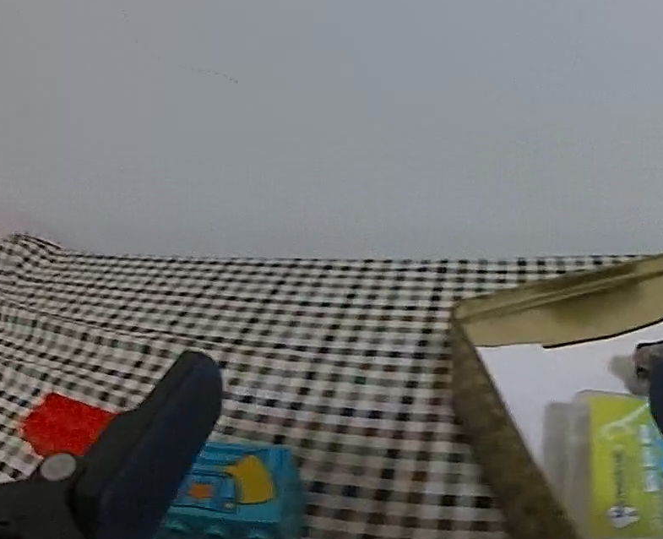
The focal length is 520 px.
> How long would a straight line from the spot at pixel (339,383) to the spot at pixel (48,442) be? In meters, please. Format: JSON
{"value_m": 0.151}
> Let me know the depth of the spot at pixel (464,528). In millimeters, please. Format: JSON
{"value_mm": 176}
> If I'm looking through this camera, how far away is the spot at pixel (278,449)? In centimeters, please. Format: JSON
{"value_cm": 18.7}
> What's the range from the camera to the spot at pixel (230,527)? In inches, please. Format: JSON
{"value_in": 6.4}
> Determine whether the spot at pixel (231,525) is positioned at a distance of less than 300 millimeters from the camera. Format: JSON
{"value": true}
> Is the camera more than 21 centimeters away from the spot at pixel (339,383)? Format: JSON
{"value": true}
